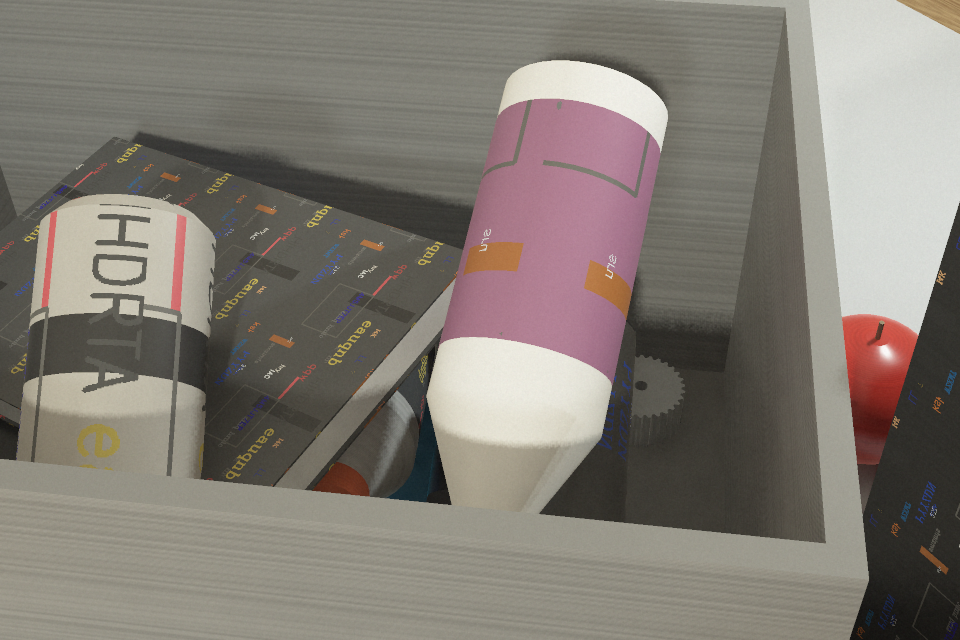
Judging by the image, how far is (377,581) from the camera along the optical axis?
0.346 m

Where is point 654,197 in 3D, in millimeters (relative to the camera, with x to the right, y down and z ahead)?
(84, -59, 603)

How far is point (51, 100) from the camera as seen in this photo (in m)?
0.614

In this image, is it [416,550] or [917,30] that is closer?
[416,550]

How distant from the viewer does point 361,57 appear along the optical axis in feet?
1.880

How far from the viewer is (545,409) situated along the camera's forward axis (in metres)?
0.396

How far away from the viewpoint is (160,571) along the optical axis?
1.174ft

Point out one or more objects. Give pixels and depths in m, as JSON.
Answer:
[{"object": "jar", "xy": [119, 338], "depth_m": 0.407}]

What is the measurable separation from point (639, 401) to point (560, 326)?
0.773 feet

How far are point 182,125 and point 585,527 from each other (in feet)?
1.196

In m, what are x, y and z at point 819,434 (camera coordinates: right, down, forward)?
(0.095, 0.032, 0.352)

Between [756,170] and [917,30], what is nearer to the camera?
[756,170]

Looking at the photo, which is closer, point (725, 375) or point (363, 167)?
point (363, 167)

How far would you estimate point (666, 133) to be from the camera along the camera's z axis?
0.578 meters

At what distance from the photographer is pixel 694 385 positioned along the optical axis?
2.192ft

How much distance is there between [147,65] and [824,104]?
1.592 ft

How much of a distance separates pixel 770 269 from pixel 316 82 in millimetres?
228

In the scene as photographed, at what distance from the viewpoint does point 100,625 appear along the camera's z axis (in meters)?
0.382
